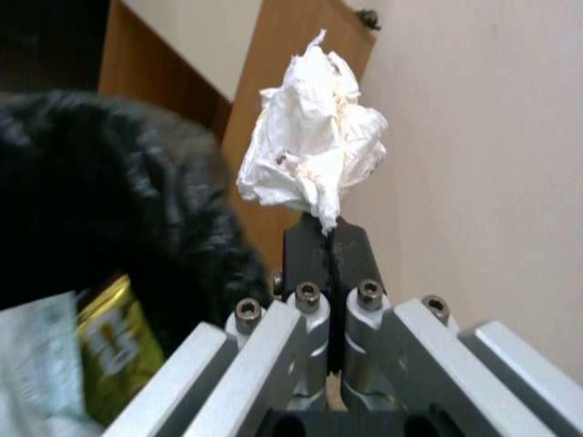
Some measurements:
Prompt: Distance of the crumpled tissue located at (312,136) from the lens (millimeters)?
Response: about 126 millimeters

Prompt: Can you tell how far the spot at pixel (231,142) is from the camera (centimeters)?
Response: about 42.5 centimeters

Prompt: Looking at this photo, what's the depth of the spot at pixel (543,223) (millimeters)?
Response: about 531 millimeters

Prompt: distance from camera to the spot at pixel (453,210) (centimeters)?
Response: about 62.0 centimeters

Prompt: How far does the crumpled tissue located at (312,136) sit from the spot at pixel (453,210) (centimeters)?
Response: about 59.4 centimeters

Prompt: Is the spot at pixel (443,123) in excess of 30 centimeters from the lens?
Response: yes

